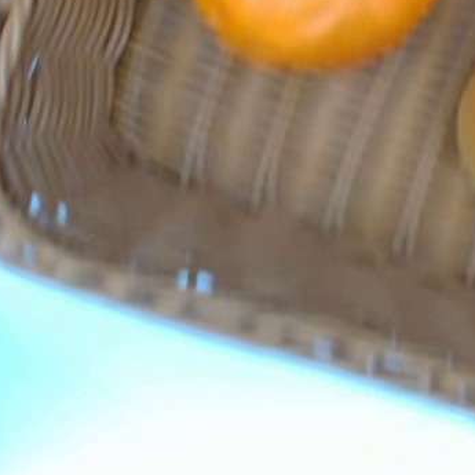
Measured from the fingertips, the tan basket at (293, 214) is 17.6 centimeters away.
